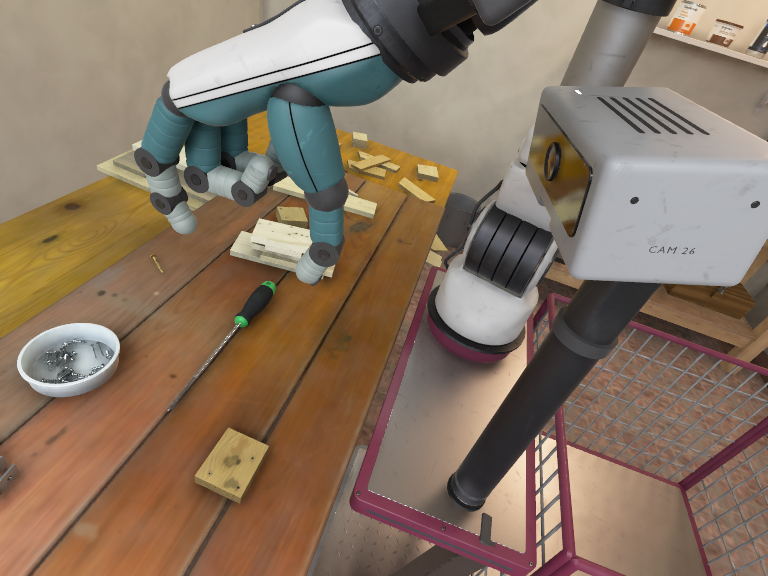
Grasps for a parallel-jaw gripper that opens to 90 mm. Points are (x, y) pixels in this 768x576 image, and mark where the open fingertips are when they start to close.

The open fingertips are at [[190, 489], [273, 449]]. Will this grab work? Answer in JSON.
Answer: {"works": true}

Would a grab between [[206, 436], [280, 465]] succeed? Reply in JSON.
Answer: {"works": true}

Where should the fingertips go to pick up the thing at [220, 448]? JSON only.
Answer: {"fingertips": [[202, 452], [265, 479]]}

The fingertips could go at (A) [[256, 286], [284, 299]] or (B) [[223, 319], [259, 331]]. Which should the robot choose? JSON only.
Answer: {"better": "B", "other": "off_balance"}

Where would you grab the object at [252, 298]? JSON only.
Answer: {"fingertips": [[233, 312], [260, 324]]}

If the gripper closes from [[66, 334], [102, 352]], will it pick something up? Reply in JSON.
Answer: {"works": false, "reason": "slips"}

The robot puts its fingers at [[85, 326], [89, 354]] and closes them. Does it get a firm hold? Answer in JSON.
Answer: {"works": true}

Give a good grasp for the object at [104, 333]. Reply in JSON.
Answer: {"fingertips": [[6, 376], [91, 356]]}

